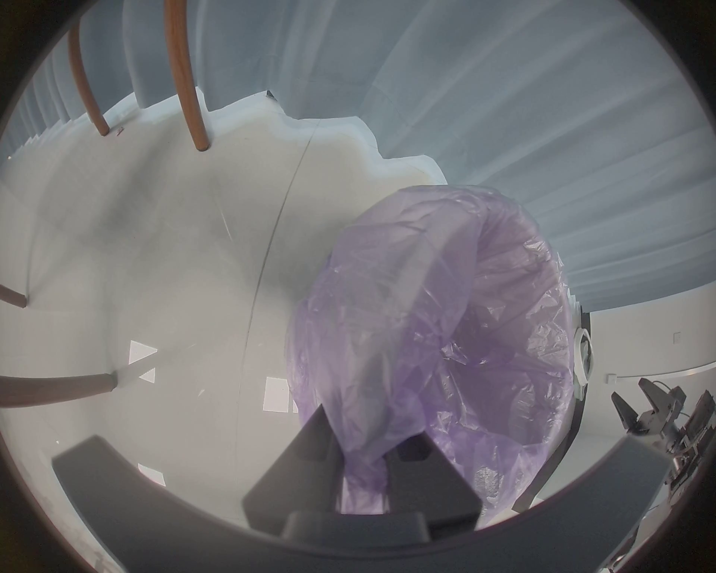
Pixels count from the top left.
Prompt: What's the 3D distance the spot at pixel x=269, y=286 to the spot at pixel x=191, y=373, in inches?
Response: 7.1 inches.

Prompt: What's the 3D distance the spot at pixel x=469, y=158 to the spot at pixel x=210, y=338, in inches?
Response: 24.8 inches.

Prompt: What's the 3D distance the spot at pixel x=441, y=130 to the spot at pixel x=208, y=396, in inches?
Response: 25.7 inches.

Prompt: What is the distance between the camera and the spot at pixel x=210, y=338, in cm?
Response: 23.3 centimetres.

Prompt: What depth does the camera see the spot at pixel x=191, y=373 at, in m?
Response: 0.210 metres.

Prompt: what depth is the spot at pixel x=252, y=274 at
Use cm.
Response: 27.5 centimetres.

